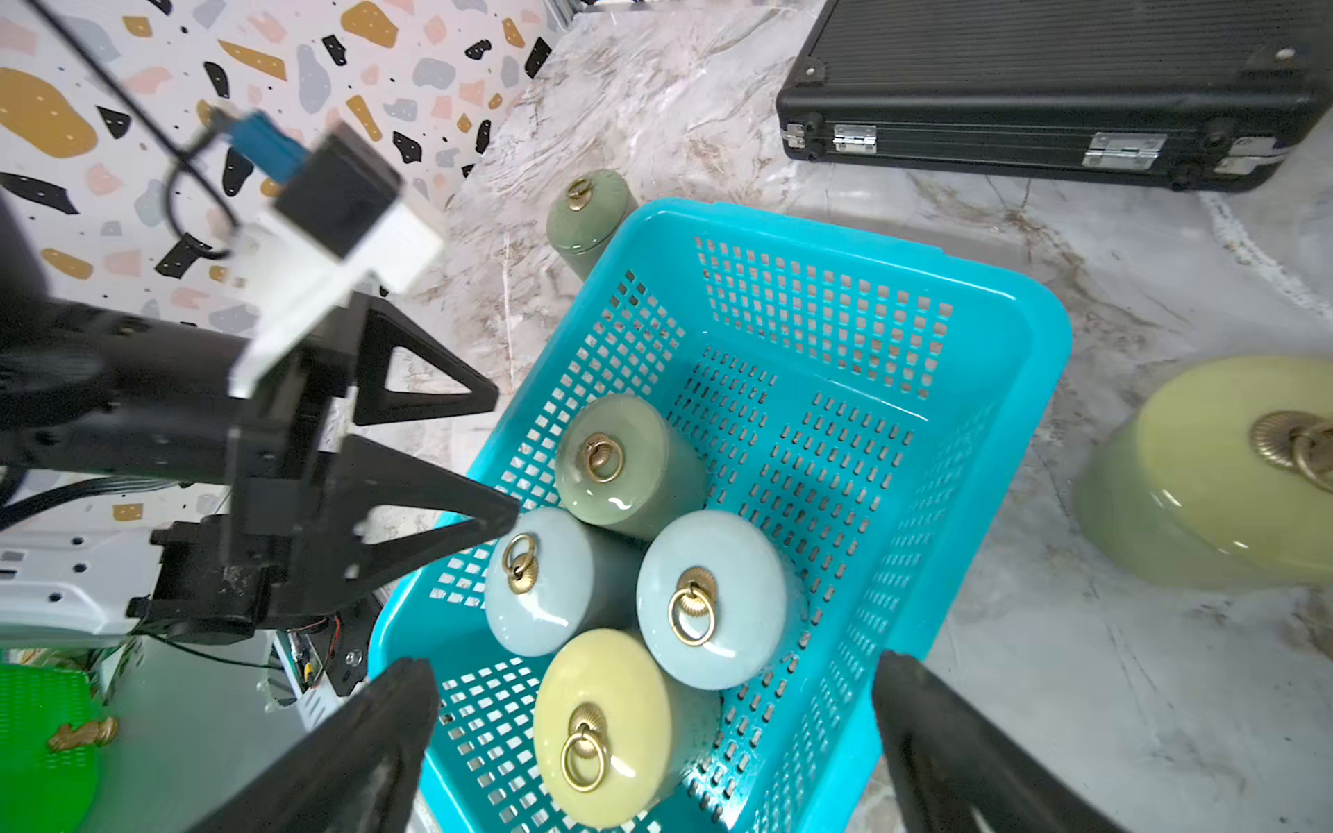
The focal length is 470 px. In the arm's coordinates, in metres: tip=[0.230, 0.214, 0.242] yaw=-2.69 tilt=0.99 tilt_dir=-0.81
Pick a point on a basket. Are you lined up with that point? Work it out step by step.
Basket: pixel (849, 362)
Where the gripper would land if it went straight down: (818, 670)
Gap right in the image ≈ 0.048 m
Gap up in the image ≈ 0.172 m
Image right, in the arm's axes = (cos(yaw), sin(yaw)) = (cos(-2.69), sin(-2.69)) = (-0.900, -0.436)
Image up, in the arm's axes = (-sin(yaw), cos(yaw)) = (0.436, -0.900)
Move = gap right × image right + gap up × image up = 0.048 × (-0.900, -0.436) + 0.172 × (0.436, -0.900) = (0.032, -0.176) m
New position = tip + move = (0.230, 0.214) + (0.032, -0.176) = (0.262, 0.038) m
Length of the move = √(0.032² + (-0.176)²) = 0.179 m
Lined up (within 0.02 m)? 0.179 ≥ 0.02, so no
